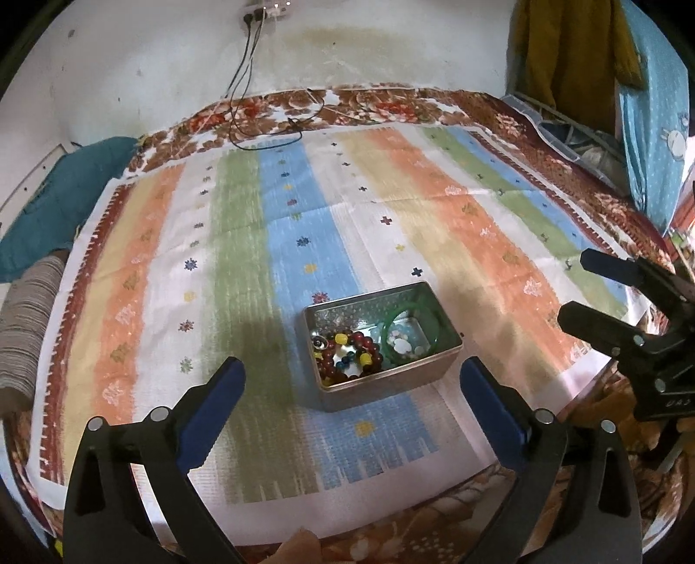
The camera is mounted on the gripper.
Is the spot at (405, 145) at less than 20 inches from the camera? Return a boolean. false
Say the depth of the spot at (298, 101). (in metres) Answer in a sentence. The spot at (298, 101) has a depth from the camera of 0.796 metres.
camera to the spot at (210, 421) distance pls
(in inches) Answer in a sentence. Along the camera's viewing axis, the spot at (210, 421) is 3.0 inches out.
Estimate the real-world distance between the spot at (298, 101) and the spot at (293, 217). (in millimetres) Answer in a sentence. The distance separating the spot at (298, 101) and the spot at (293, 217) is roughly 665 millimetres.
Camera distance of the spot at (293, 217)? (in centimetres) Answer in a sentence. From the lens, the spot at (293, 217) is about 45.2 centimetres away.
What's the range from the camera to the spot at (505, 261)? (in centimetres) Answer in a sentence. The estimated depth of the spot at (505, 261) from the camera is 40.5 centimetres.
